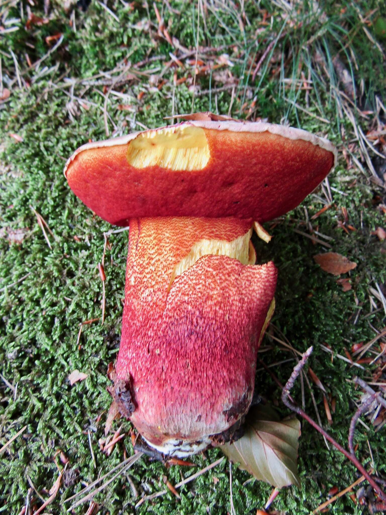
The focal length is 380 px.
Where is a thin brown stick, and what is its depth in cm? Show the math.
Pixel: (180, 483)
Edges: (135, 506), (224, 458)
Size in pixels = sqrt((224 - 135)**2 + (506 - 458)**2) = 101 px
True size ~ 5.0 cm
Distance = focal length * true size / size in pixels = 380 * 5.0 / 101 = 18.8 cm
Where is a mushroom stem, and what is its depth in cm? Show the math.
Pixel: (191, 328)
Edges: (176, 454), (203, 219)
Size in pixels = sqrt((203 - 176)**2 + (454 - 219)**2) = 237 px
True size ~ 9.6 cm
Distance = focal length * true size / size in pixels = 380 * 9.6 / 237 = 15.4 cm
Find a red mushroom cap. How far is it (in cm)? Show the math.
Pixel: (200, 171)
Edges: (68, 179), (334, 161)
Size in pixels = sqrt((334 - 68)**2 + (179 - 161)**2) = 267 px
True size ~ 10.2 cm
Distance = focal length * true size / size in pixels = 380 * 10.2 / 267 = 14.5 cm
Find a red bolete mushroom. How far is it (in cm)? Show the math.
Pixel: (195, 262)
Edges: (175, 453), (211, 113)
Size in pixels = sqrt((211 - 175)**2 + (453 - 113)**2) = 342 px
True size ~ 13.8 cm
Distance = focal length * true size / size in pixels = 380 * 13.8 / 342 = 15.3 cm
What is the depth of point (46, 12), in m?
0.243
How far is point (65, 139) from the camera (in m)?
0.235
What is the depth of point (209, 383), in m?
0.144
